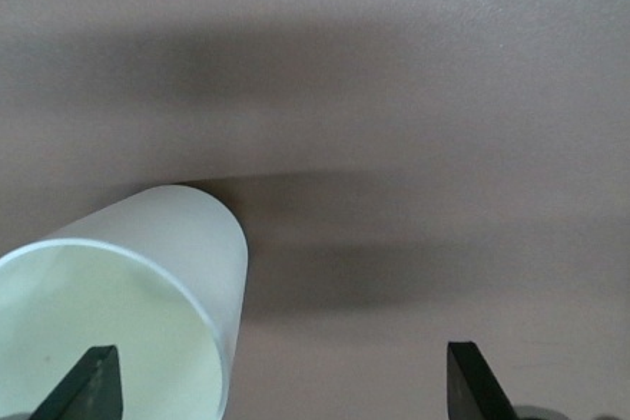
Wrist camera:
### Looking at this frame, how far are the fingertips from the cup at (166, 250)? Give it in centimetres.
Approximately 4.6 cm

